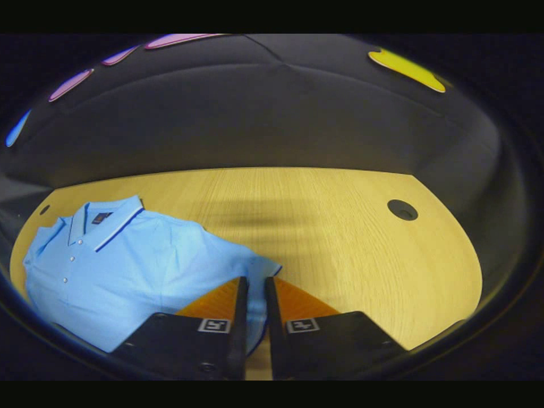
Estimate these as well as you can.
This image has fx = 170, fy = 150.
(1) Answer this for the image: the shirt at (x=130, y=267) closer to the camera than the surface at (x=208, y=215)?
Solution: yes
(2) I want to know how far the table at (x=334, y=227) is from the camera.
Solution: 19.6 cm
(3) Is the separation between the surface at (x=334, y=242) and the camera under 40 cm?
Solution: yes
